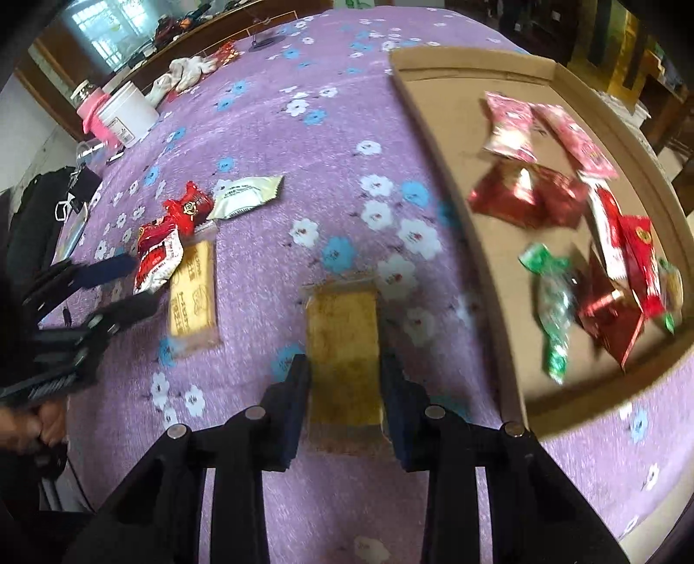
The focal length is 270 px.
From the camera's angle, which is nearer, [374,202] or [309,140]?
[374,202]

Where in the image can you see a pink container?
(93, 113)

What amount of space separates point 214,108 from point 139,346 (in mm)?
291

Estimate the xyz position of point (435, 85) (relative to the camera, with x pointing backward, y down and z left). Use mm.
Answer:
(-190, -200, -88)

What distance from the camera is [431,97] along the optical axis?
18.5 centimetres

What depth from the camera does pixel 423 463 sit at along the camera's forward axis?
6.5cm

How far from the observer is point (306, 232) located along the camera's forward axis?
0.161 m

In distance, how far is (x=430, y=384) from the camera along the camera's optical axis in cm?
11.9

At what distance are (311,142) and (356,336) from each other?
16.0 centimetres

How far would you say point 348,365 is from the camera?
0.115 metres

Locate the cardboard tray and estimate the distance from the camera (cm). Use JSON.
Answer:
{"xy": [434, 142], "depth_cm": 13.3}

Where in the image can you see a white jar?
(125, 110)

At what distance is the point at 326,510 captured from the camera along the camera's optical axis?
0.104 m

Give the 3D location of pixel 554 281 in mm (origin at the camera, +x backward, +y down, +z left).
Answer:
(-103, -5, -105)

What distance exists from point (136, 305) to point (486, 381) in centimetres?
20.4

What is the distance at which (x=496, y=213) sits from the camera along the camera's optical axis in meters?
0.132

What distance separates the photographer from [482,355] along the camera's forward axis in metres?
0.118

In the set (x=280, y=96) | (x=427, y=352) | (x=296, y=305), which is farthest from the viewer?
(x=280, y=96)

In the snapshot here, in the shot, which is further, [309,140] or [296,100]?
[296,100]

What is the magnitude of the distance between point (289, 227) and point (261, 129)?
0.430 ft
